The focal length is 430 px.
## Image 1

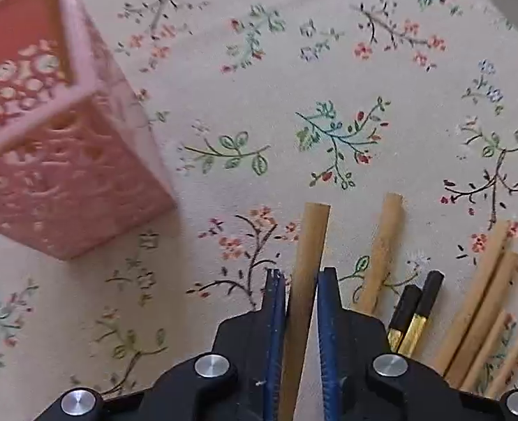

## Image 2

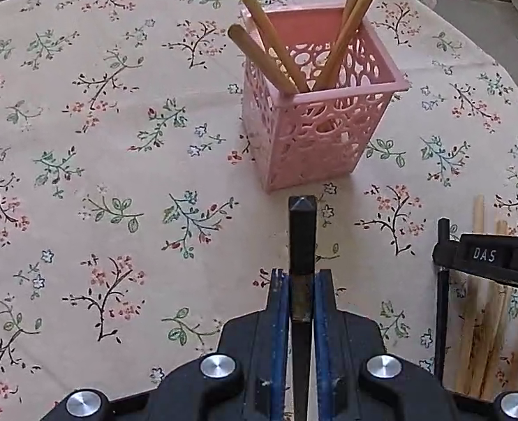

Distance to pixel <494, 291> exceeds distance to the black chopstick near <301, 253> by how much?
15.3 centimetres
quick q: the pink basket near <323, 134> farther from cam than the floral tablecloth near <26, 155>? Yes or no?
no
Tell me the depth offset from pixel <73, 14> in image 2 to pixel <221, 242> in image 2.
-6.7 centimetres
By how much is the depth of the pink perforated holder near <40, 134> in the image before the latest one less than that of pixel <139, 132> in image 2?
19.5 centimetres
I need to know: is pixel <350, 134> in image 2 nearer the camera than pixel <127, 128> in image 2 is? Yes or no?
yes
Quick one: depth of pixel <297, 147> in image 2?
25.4 centimetres
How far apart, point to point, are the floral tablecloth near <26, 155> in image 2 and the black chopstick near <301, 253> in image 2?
25.7 centimetres
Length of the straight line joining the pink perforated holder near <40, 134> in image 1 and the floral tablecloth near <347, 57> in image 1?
16.4 centimetres
